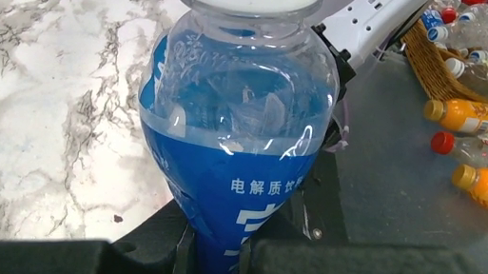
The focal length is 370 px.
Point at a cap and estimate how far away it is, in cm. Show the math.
Location: (465, 175)
Edge pixels: (459, 187), (469, 167)
Size in pixels = √((469 - 459)² + (187 - 167)²) = 22 px
Actual size ≈ 3.8 cm
Distance = focal length × actual size / size in pixels = 370 × 3.8 / 22 = 63.9 cm
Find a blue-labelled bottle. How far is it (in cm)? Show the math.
Location: (239, 91)
Edge pixels: (139, 99), (316, 153)
Size in pixels = √((316 - 139)² + (153 - 99)²) = 185 px
Actual size ≈ 4.2 cm
Distance = focal length × actual size / size in pixels = 370 × 4.2 / 185 = 8.4 cm
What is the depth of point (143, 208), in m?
0.40
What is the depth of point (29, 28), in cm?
47.5
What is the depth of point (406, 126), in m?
0.69
